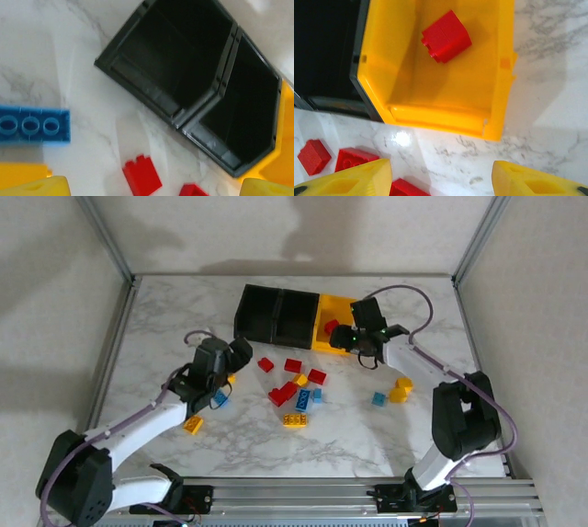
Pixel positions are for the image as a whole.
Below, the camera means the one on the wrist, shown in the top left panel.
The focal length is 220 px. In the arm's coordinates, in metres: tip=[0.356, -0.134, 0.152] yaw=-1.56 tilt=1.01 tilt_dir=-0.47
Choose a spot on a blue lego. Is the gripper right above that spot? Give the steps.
Blue lego: pixel (26, 125)
Where the gripper would land: (63, 191)
Gap right in the picture ≈ -0.043 m
Gap up in the picture ≈ 0.052 m
Picture right, in the arm's axes = (cos(yaw), sin(yaw)) = (cos(-1.56), sin(-1.56)) = (0.011, -1.000)
Picture up, in the arm's axes = (-sin(yaw), cos(yaw)) = (1.000, 0.011)
Move = gap right * picture right + gap up * picture up = -0.043 * (0.011, -1.000) + 0.052 * (1.000, 0.011) = (0.052, 0.044) m
New position = tip + move = (0.356, -0.134) + (0.052, 0.044) = (0.408, -0.090) m
Length of the move = sqrt(0.052^2 + 0.044^2) = 0.068 m
Lined up (within 0.02 m)? 0.068 >= 0.02, so no
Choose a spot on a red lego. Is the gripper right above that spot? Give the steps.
Red lego: pixel (141, 178)
Where the gripper would land: (63, 191)
Gap right in the picture ≈ 0.074 m
Gap up in the picture ≈ 0.016 m
Picture right, in the arm's axes = (cos(yaw), sin(yaw)) = (cos(-1.56), sin(-1.56)) = (0.011, -1.000)
Picture up, in the arm's axes = (-sin(yaw), cos(yaw)) = (1.000, 0.011)
Move = gap right * picture right + gap up * picture up = 0.074 * (0.011, -1.000) + 0.016 * (1.000, 0.011) = (0.017, -0.074) m
New position = tip + move = (0.356, -0.134) + (0.017, -0.074) = (0.373, -0.208) m
Length of the move = sqrt(0.017^2 + (-0.074)^2) = 0.076 m
Lined up (within 0.02 m)? 0.076 >= 0.02, so no
